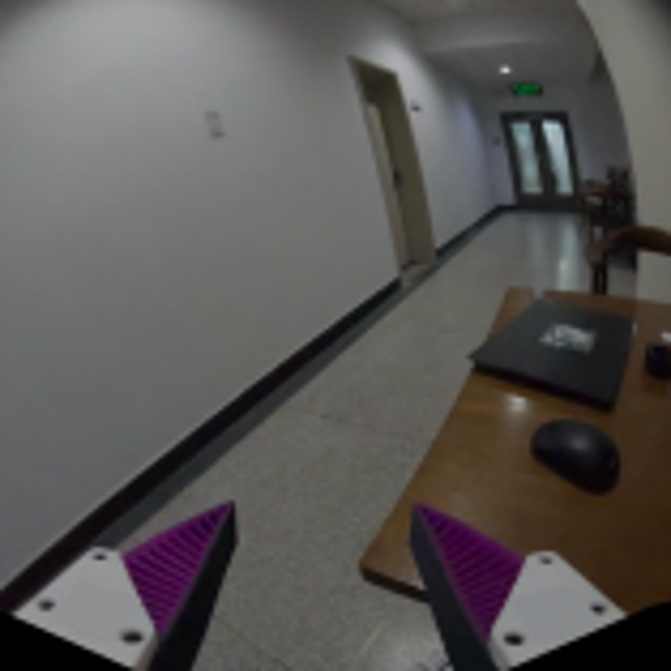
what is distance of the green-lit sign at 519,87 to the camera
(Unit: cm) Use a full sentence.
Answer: Measured from the camera, the green-lit sign at 519,87 is 497.6 centimeters away.
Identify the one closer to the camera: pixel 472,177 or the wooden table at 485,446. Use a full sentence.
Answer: Of pixel 472,177 and the wooden table at 485,446, the lower depth value goes to the wooden table at 485,446.
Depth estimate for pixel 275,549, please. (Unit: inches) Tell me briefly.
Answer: Pixel 275,549 is at a depth of 44.4 inches.
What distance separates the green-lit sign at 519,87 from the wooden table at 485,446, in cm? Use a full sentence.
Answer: The distance separating the green-lit sign at 519,87 and the wooden table at 485,446 is roughly 733.2 centimeters.
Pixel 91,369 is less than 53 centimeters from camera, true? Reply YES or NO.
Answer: NO
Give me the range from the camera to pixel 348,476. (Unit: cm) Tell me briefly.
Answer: The z-distance from the camera to pixel 348,476 is 139.9 centimeters.
